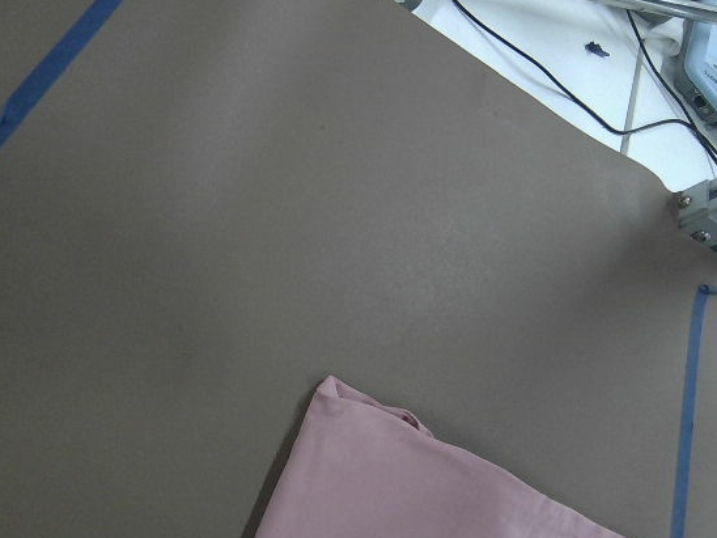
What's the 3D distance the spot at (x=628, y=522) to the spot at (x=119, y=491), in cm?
26.1 centimeters

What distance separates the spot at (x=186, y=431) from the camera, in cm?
24.6 centimeters

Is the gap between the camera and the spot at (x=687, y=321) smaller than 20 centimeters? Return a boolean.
false

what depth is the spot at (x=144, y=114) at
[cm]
28.4 centimeters

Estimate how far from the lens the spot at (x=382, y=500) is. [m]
0.272 meters

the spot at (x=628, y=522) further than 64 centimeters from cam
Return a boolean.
false

